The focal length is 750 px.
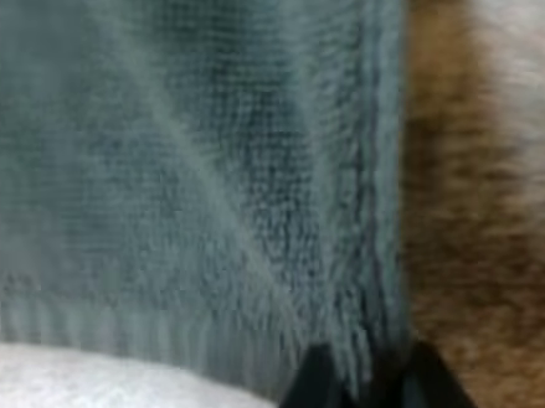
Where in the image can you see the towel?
(147,117)

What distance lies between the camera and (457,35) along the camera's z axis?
0.112 metres

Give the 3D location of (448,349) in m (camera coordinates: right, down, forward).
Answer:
(0.029, 0.024, 0.123)

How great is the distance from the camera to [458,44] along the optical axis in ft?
0.369

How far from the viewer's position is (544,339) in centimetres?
11.6

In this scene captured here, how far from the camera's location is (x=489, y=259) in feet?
0.386

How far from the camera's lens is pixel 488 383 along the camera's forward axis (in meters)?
0.121

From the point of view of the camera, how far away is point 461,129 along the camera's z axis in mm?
114

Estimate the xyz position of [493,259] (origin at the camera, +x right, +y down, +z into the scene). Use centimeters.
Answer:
(3.5, 0.9, 11.8)

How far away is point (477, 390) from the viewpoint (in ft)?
0.400

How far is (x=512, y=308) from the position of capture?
118 mm
